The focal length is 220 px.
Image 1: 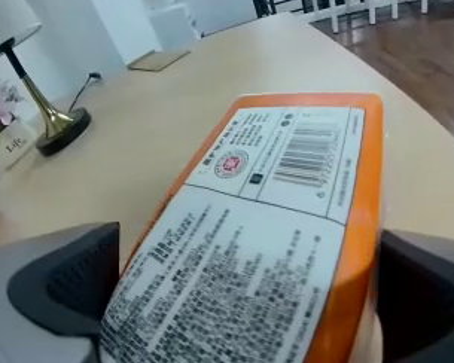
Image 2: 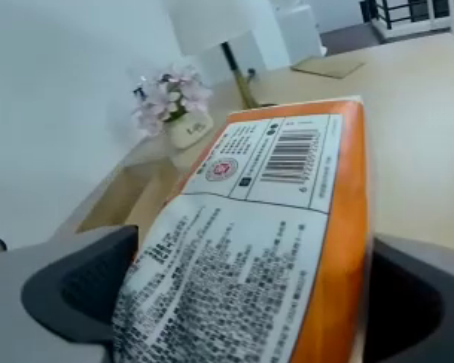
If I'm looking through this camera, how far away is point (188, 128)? approximately 51.1 centimetres
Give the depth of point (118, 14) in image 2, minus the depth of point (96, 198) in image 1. 37.0 centimetres
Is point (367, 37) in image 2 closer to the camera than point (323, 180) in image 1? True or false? false
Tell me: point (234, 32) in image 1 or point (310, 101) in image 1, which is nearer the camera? point (310, 101) in image 1
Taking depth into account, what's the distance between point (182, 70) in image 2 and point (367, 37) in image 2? approximately 348.7 centimetres
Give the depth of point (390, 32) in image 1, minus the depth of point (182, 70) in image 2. 114.8 centimetres
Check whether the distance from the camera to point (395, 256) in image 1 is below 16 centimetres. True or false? true
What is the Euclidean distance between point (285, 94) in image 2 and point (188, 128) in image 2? approximately 25.6 centimetres
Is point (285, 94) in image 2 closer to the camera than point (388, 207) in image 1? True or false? false
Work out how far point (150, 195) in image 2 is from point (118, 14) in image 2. approximately 67.9 centimetres
